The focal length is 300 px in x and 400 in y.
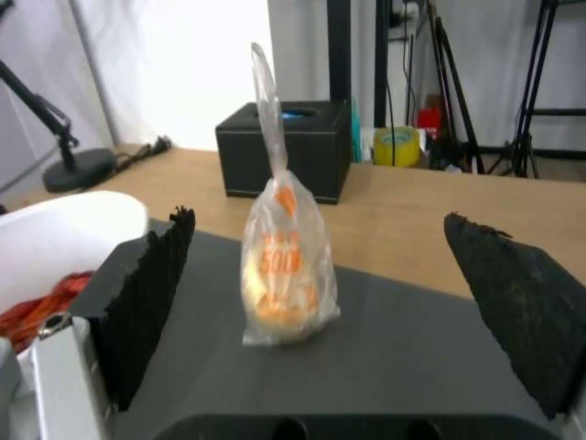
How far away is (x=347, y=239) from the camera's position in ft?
1.281

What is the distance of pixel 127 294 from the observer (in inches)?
3.06

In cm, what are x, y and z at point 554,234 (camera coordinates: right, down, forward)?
(31.5, 0.9, 36.0)

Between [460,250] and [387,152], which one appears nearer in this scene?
[460,250]

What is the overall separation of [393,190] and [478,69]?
87.52 inches

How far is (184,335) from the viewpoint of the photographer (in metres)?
0.298

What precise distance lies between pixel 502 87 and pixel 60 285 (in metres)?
2.654

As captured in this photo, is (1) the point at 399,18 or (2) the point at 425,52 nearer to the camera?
(1) the point at 399,18

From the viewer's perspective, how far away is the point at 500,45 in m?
2.063

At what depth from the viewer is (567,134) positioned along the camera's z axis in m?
2.161

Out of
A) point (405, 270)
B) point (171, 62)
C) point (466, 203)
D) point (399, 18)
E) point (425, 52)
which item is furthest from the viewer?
point (425, 52)

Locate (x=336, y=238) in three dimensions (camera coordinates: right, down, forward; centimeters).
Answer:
(5.5, 1.4, 39.3)

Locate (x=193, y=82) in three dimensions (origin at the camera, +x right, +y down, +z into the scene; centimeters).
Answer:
(-23.3, -24.6, 68.9)

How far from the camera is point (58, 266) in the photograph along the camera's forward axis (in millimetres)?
348

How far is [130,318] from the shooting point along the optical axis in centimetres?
7.9

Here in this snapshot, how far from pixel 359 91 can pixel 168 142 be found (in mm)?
787

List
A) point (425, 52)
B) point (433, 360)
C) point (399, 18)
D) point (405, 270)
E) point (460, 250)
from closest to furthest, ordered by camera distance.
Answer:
1. point (460, 250)
2. point (433, 360)
3. point (405, 270)
4. point (399, 18)
5. point (425, 52)

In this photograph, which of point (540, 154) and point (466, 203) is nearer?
point (466, 203)

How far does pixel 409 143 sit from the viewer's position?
0.776 metres

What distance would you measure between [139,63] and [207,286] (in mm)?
608

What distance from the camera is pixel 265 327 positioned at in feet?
0.838

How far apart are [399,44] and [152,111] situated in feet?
3.944

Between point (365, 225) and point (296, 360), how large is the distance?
192 mm
